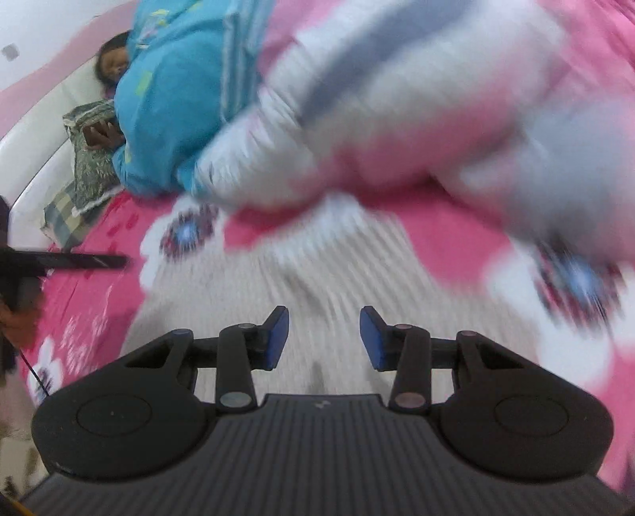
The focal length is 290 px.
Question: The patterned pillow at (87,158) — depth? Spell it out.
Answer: Sixty-two centimetres.

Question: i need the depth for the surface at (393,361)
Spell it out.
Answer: Ten centimetres.

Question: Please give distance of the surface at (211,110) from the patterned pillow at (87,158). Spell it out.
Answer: Fifty-one centimetres.

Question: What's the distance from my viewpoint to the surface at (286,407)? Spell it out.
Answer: Six centimetres.

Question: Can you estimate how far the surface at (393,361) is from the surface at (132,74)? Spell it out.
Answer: Sixty-three centimetres.

